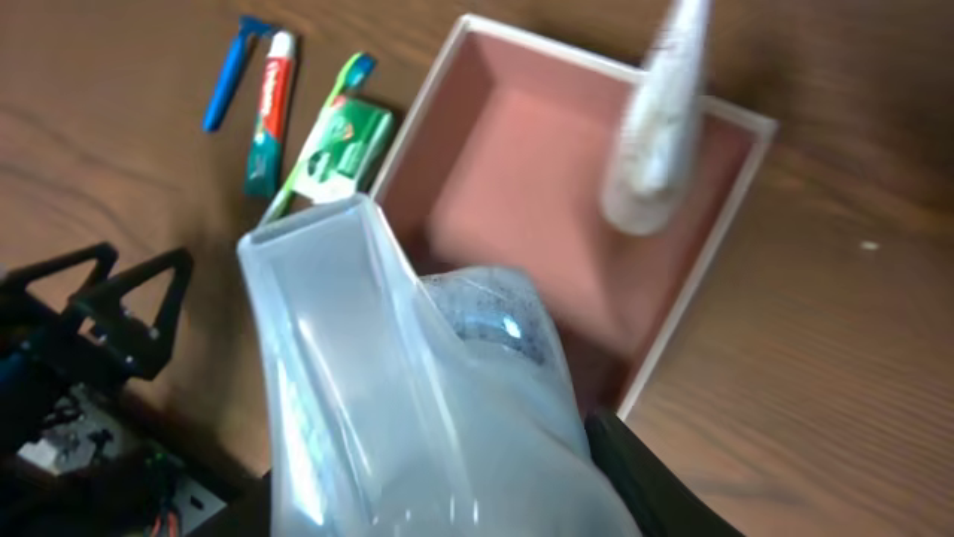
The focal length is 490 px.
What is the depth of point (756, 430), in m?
0.31
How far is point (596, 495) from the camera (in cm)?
6.5
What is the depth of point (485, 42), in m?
0.32
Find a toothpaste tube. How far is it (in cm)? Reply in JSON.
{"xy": [276, 84], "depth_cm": 42.0}
